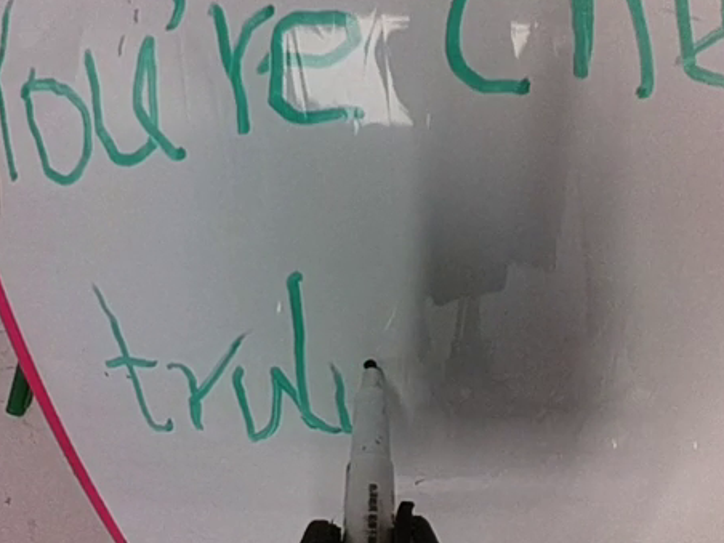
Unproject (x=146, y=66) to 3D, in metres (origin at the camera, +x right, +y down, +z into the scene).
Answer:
(-0.049, -0.046, 0.113)

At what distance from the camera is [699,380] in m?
0.125

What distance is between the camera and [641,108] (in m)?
0.100

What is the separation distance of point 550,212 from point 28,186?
0.135m

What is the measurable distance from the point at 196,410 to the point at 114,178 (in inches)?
2.86

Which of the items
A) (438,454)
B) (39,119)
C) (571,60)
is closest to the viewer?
(571,60)

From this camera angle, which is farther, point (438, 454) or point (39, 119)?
point (438, 454)

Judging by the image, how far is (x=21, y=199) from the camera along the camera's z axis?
13.5cm

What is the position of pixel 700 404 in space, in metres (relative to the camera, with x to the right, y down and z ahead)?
(0.092, 0.037, 0.129)

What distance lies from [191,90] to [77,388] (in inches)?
4.30

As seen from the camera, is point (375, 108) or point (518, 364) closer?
point (375, 108)

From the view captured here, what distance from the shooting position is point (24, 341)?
16.0cm

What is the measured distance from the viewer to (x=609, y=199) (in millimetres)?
110

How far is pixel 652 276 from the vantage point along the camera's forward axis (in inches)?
4.54

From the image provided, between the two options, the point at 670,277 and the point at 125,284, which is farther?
the point at 125,284

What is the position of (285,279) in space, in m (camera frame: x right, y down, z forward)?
(-0.018, 0.002, 0.132)

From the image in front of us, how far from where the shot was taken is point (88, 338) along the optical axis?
0.153 meters

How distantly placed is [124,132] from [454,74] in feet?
0.255

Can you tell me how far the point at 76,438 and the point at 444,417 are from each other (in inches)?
5.18

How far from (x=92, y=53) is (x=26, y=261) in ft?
0.224

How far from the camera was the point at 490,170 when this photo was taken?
0.366 feet

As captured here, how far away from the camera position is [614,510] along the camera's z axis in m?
0.150

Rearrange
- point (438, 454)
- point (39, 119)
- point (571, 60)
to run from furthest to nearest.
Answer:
point (438, 454), point (39, 119), point (571, 60)
